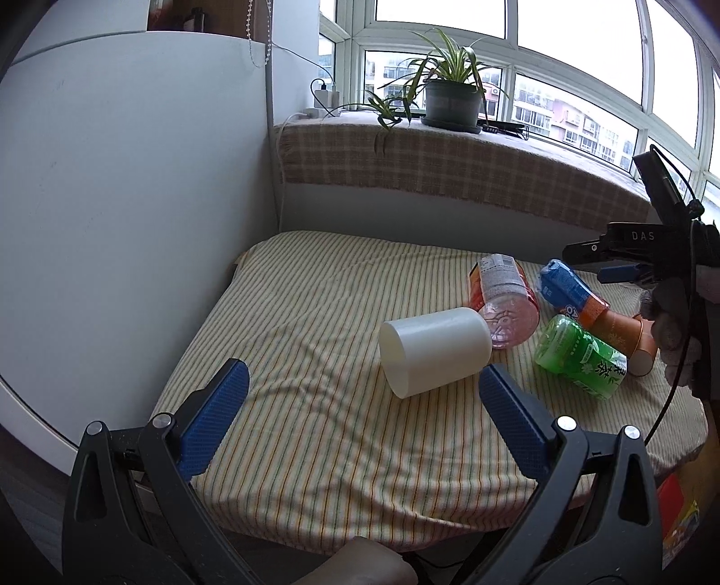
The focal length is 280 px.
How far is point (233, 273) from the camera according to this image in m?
0.484

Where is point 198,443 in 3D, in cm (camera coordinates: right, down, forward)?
(-5.0, 4.8, 6.4)

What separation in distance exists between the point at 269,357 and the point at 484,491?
25.6 centimetres

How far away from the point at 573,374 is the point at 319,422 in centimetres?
27.8

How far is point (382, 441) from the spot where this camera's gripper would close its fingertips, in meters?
0.139

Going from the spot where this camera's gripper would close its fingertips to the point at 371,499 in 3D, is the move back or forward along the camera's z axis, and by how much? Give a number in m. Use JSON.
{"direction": "forward", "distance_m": 0.041}

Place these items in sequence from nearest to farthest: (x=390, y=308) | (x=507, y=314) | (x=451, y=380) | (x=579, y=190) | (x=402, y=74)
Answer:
(x=451, y=380)
(x=507, y=314)
(x=390, y=308)
(x=579, y=190)
(x=402, y=74)

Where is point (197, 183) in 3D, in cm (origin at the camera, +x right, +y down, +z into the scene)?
(-24.4, -15.2, 34.0)

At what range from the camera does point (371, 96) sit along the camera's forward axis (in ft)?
1.439

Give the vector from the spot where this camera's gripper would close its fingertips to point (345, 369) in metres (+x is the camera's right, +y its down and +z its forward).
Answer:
(-0.017, 0.052, 0.148)

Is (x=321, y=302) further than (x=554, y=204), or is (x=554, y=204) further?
(x=554, y=204)

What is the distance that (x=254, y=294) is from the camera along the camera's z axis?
0.371m

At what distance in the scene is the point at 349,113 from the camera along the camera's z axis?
660 millimetres

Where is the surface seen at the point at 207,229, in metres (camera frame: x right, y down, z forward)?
(-0.245, -0.090, 0.387)

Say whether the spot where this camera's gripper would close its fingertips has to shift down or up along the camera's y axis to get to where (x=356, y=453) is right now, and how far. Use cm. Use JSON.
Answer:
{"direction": "down", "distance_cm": 11.0}

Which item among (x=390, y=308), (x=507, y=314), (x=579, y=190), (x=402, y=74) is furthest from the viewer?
(x=402, y=74)

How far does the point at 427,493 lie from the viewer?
176mm

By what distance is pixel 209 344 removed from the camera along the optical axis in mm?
296

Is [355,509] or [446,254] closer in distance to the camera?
[355,509]

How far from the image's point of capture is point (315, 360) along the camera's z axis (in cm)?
28.8

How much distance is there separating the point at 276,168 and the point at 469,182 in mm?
405

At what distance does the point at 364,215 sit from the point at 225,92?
37.7 centimetres

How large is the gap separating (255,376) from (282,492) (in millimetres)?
127

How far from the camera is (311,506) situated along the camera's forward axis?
16.6 centimetres

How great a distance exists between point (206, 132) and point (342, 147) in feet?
0.883

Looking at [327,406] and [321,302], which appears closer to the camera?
[327,406]

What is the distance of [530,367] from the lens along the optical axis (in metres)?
0.277
